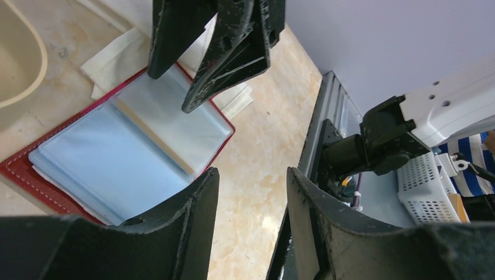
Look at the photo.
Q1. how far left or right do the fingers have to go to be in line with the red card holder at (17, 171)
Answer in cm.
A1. Approximately 13.3 cm left.

